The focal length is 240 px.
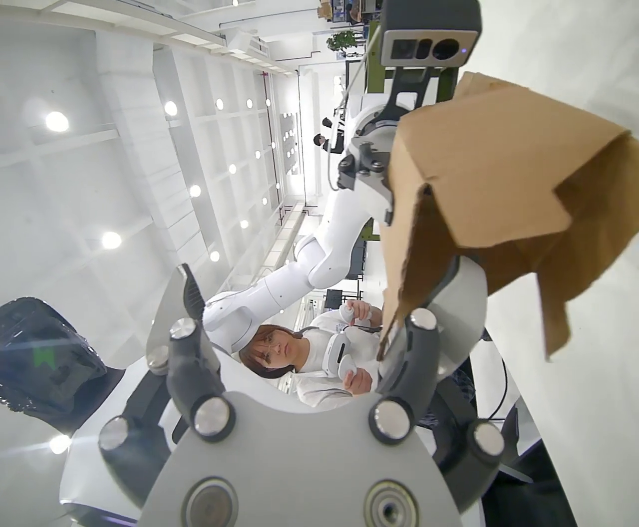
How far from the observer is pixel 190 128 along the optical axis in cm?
448.7

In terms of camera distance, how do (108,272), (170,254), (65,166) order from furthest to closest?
(170,254), (108,272), (65,166)

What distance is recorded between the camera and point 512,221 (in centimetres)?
7.8

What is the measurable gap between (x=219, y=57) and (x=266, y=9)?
4.685 feet

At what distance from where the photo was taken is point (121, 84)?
339.0cm

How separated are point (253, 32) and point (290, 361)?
650.3 centimetres

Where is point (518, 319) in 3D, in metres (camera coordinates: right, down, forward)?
(0.272, 0.084, 0.302)

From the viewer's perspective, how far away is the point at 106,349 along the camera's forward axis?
3.561 m

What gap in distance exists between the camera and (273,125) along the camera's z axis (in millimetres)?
6804

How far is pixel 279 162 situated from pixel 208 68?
2805 millimetres

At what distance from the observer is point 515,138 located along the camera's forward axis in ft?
0.301

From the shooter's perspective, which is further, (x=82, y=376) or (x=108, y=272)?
(x=108, y=272)

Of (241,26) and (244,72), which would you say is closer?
(241,26)

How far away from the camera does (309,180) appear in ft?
22.476

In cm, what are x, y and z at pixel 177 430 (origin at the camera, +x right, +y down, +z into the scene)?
(-18.6, 23.6, 30.7)

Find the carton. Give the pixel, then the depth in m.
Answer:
(500, 169), 0.087 m

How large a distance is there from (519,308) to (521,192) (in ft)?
1.004

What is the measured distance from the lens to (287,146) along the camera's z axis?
689.2 cm
